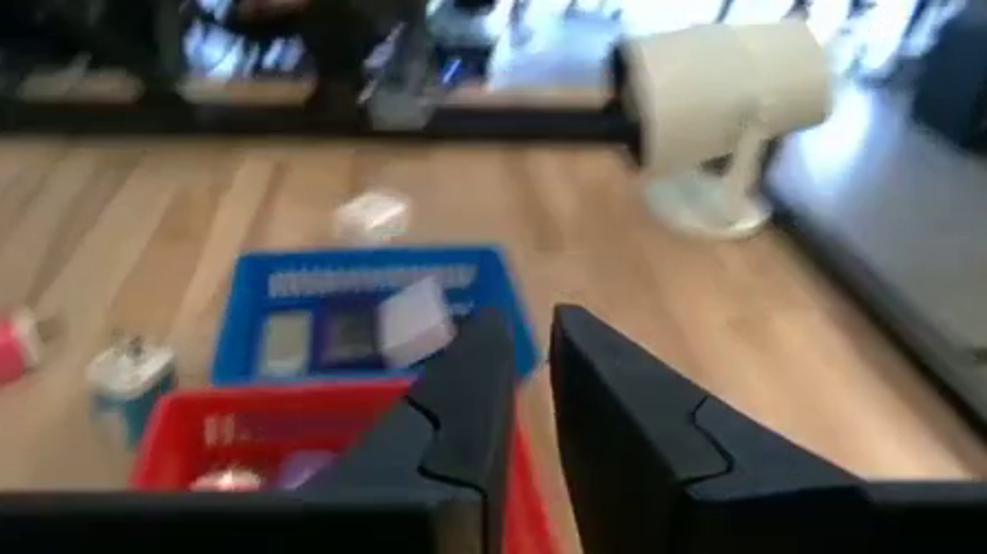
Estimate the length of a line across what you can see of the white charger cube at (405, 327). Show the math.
True span ≈ 4.0 cm
Edges: (380, 340), (447, 307)
Apparent span = sqrt((447 - 380)^2 + (340 - 307)^2) = 75 px
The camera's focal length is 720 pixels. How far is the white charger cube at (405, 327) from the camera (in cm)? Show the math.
Depth = focal length * true span / apparent span = 720 * 4.0 / 75 = 38.4 cm
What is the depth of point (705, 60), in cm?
51.7
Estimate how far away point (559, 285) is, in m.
0.500
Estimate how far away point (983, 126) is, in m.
2.869
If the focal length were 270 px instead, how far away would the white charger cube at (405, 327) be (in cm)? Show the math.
Depth = focal length * true span / apparent span = 270 * 4.0 / 75 = 14.4 cm
